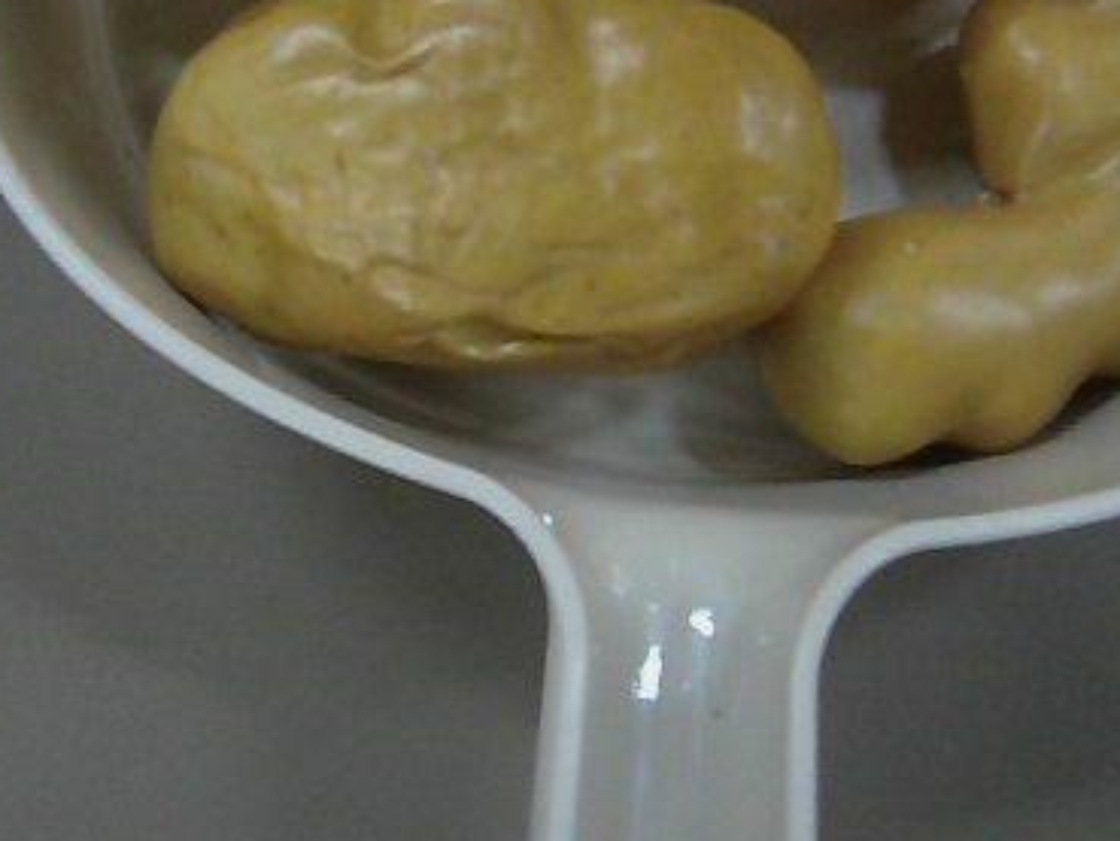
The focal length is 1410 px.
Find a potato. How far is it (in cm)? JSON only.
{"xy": [441, 171], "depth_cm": 17.7}
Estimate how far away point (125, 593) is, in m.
0.22
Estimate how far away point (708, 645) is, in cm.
16.3
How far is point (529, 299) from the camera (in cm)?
18.1
